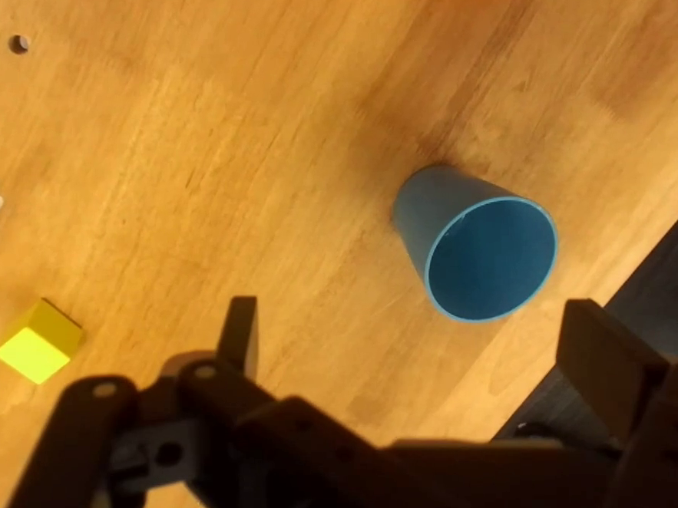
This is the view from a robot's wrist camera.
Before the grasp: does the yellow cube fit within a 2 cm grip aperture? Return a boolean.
false
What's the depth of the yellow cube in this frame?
33.8 cm
